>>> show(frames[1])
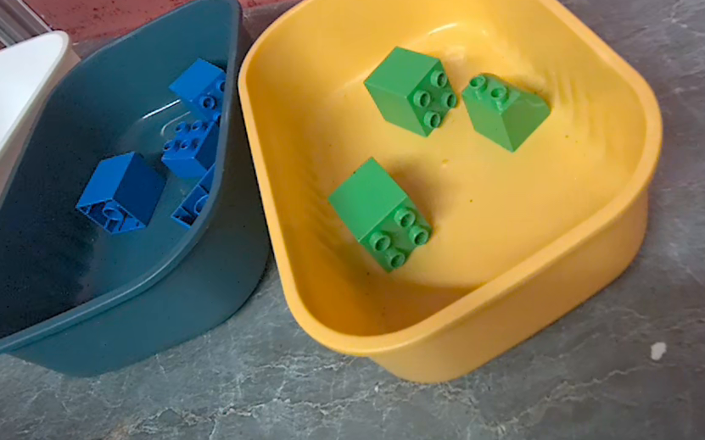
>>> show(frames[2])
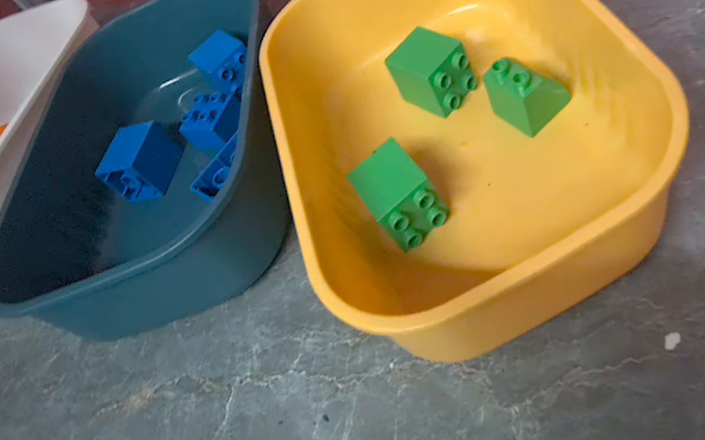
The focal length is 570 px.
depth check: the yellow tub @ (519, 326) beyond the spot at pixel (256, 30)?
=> no
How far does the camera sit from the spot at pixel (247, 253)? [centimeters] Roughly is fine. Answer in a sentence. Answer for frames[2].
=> The camera is 32 cm from the spot at pixel (247, 253).
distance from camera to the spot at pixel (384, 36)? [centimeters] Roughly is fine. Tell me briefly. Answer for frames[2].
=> 38 cm or so.
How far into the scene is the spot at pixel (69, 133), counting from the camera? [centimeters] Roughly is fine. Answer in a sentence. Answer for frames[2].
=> It's about 43 cm away.
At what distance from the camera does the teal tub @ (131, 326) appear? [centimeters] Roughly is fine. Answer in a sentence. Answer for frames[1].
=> I'd estimate 31 cm.
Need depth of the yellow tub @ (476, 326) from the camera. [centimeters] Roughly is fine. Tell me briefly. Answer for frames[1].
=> Close to 21 cm.
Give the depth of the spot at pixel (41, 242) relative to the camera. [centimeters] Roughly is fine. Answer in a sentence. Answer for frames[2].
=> Its depth is about 38 cm.
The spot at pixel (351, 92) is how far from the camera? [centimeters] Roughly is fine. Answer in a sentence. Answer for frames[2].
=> I'd say 38 cm.
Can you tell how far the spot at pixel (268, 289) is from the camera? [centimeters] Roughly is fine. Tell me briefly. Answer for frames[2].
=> About 34 cm from the camera.
